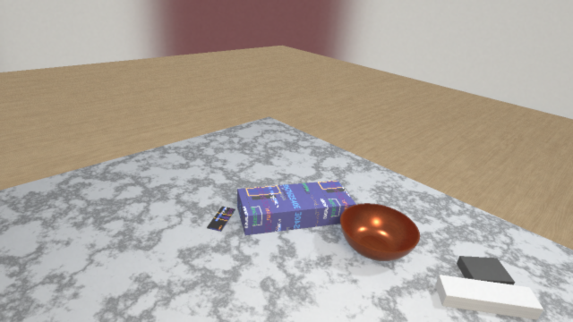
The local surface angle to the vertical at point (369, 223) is 44°.
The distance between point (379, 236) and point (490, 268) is 19 cm.
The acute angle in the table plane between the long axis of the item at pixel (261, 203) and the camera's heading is 72°.
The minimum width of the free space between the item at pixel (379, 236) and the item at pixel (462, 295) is 5 cm.
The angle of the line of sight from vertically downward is 62°.
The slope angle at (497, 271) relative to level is 0°.
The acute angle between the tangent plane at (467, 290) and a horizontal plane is 0°.
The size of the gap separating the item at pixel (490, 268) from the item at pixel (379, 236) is 8 cm.
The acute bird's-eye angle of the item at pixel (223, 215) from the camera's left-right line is 76°.
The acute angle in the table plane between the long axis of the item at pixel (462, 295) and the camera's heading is 86°.
